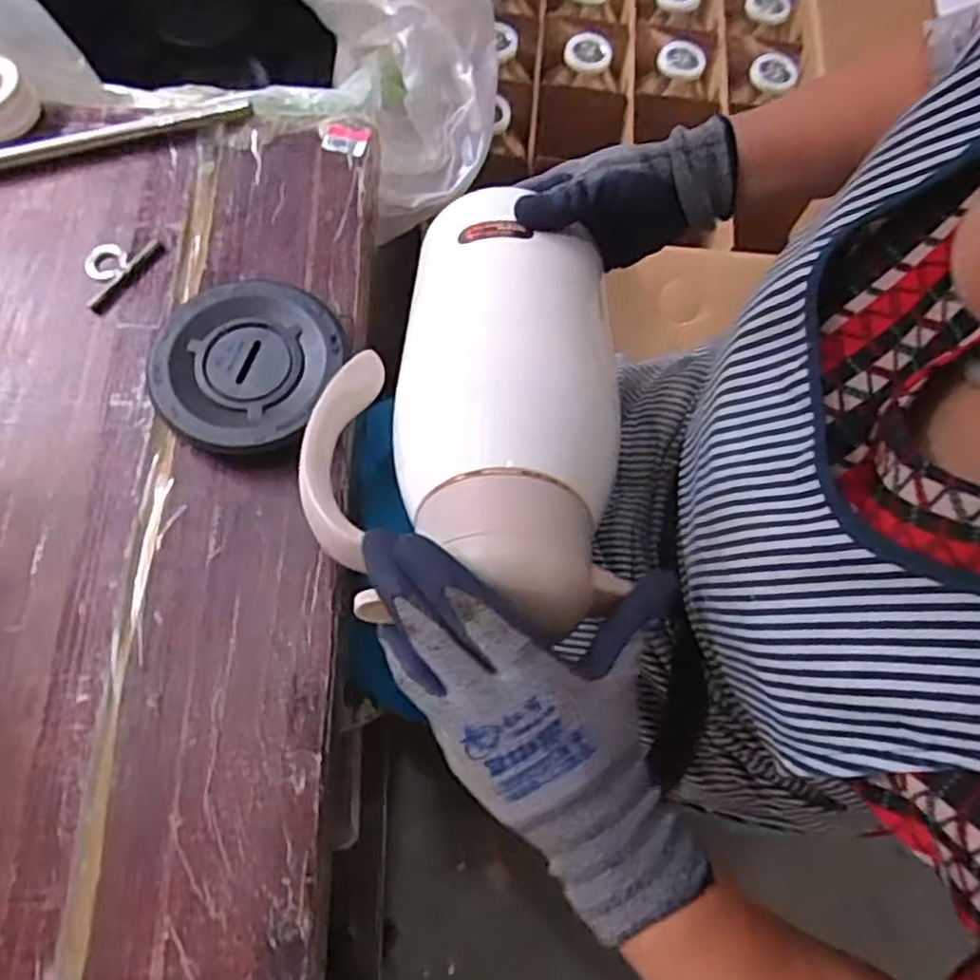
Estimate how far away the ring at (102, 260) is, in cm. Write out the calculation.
Edges: (118, 245), (91, 279)
Physical span ≈ 3.2 cm
Span in pixels = sqrt((118 - 91)^2 + (279 - 245)^2) = 43 px
Focal length ≈ 720 px
Distance = focal length * physical span / span in pixels = 720 * 3.2 / 43 = 53.6 cm
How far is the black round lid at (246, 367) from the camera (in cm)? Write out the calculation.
Edges: (148, 359), (346, 359)
Physical span ≈ 13.3 cm
Span in pixels = 346 - 148 = 198 px
Distance = focal length * physical span / span in pixels = 720 * 13.3 / 198 = 48.4 cm
